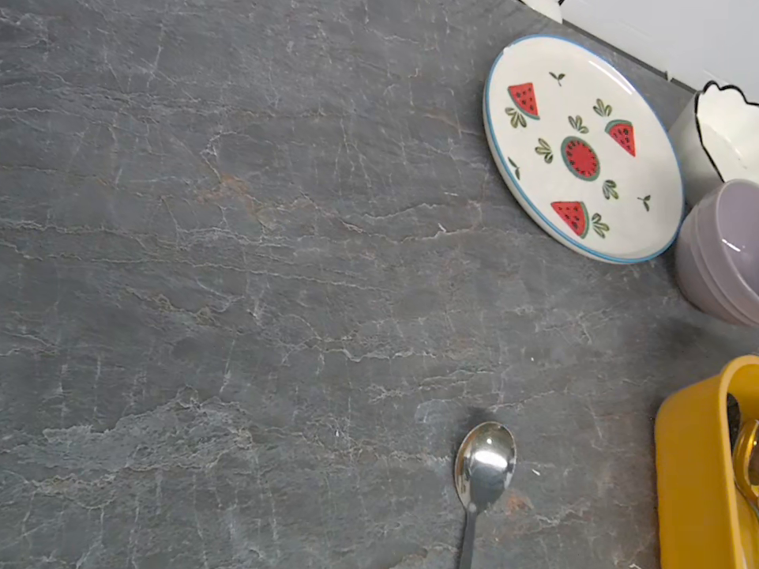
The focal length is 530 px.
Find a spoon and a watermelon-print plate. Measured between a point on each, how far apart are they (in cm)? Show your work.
Spoon: at (488, 447), depth ≈ 33.3 cm
Watermelon-print plate: at (583, 155), depth ≈ 45.4 cm
Gap across the image ≈ 23.0 cm
Depth gap = 45.4 − 33.3 = 12.1 cm
Distance = √(gap across the image² + depth gap²) = √(23.0² + 12.1²) = 26.0 cm
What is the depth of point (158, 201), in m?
0.309
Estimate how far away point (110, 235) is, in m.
0.292
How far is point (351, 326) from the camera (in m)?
0.328
